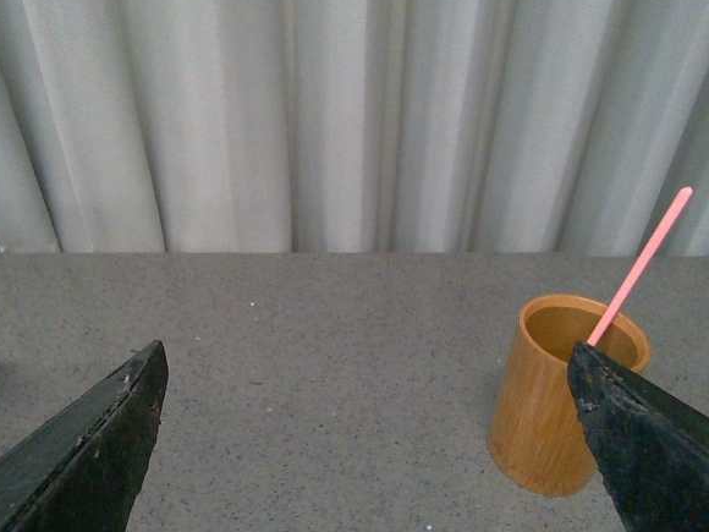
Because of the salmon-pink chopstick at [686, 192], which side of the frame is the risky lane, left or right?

right

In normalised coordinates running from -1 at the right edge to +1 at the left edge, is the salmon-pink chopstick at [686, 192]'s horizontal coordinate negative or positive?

negative

